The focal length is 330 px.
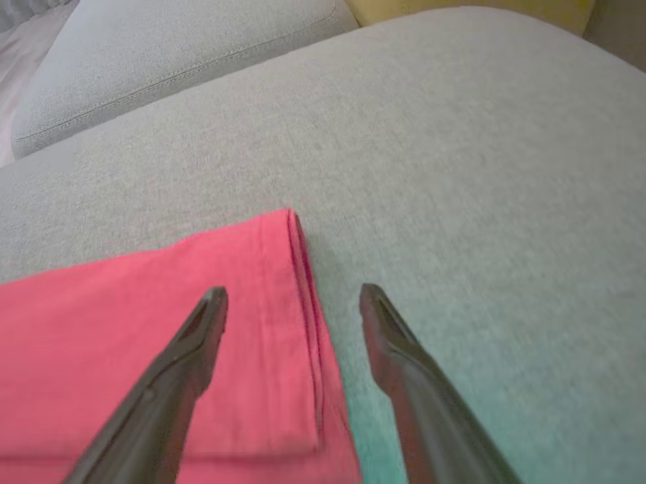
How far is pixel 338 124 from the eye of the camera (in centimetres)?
22.5

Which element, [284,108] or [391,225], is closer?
[391,225]

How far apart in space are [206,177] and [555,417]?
208 mm

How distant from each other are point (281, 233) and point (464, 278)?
0.082 m

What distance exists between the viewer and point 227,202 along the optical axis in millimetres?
193

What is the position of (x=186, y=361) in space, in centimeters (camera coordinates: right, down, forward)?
(-3.2, 2.8, 7.3)

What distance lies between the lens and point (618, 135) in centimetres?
19.4

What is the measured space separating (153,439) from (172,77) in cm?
48.8

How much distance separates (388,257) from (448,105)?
0.124 metres

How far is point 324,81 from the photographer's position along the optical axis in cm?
26.9

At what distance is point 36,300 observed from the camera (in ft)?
0.508

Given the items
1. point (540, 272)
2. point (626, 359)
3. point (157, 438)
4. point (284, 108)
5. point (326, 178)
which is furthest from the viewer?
point (284, 108)

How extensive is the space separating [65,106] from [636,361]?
24.03 inches

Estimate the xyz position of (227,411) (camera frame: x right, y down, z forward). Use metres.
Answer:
(-0.035, 0.062, 0.114)

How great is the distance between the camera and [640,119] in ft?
0.664

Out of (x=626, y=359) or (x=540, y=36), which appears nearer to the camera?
(x=626, y=359)

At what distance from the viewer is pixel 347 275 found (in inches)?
6.09

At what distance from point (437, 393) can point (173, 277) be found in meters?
0.119

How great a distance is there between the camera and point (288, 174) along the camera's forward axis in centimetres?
20.0

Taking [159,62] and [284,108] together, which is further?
[159,62]

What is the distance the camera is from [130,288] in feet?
0.472

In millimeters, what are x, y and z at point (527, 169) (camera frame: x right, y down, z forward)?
(104, -37, 183)

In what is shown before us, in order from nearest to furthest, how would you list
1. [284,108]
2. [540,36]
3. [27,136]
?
[284,108], [540,36], [27,136]
